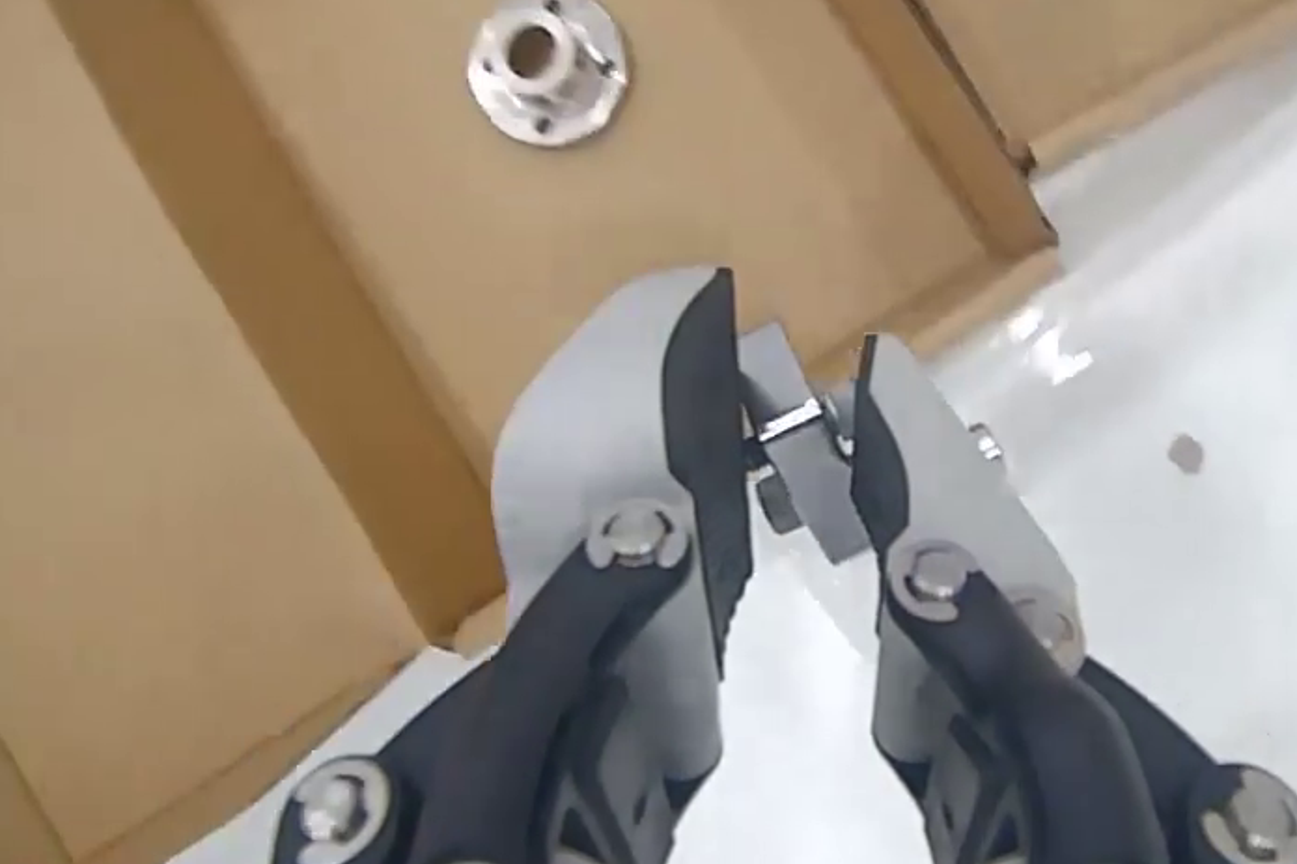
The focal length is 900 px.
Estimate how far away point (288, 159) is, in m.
0.324
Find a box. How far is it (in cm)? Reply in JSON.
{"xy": [66, 288], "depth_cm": 28.1}
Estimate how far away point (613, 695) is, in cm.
8.5
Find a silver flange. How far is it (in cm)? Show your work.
Location: (547, 62)
Edge pixels: (477, 103), (619, 33)
Span in the image = √((619 - 477)² + (103 - 33)²) = 158 px
True span ≈ 5.6 cm
Distance from the camera = focal length · true span / span in the image = 900 · 5.6 / 158 = 31.9 cm
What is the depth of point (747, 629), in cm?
31.8
